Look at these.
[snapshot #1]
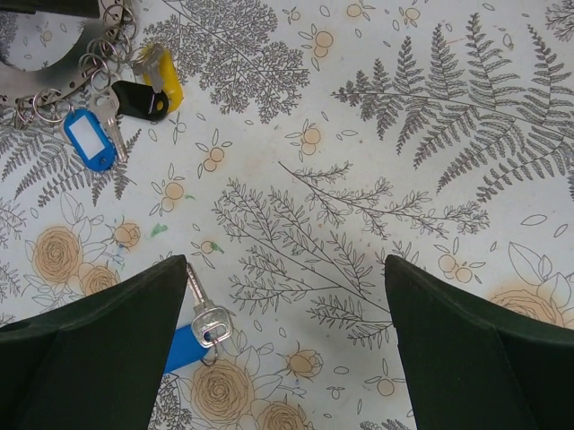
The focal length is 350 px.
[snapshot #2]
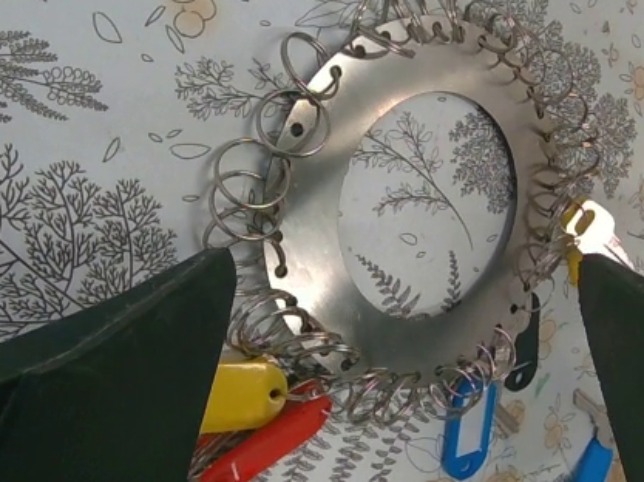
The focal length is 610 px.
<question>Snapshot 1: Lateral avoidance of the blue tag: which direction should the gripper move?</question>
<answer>right</answer>
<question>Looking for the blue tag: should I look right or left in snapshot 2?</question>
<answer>right</answer>
